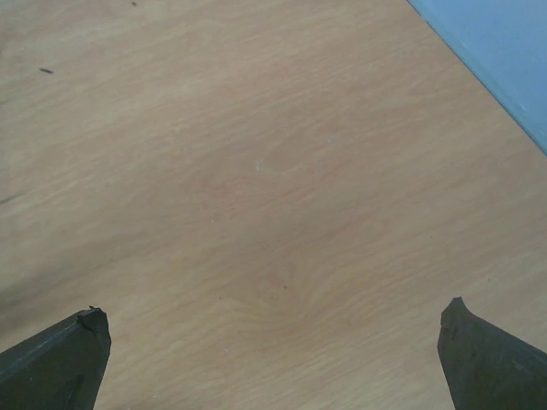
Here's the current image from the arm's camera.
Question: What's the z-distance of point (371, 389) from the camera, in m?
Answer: 0.239

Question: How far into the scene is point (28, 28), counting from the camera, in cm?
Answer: 40.7

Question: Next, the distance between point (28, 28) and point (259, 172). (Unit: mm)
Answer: 335

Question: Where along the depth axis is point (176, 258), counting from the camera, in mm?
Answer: 286

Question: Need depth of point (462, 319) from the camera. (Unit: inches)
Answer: 3.3

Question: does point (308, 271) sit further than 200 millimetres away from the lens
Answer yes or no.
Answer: Yes

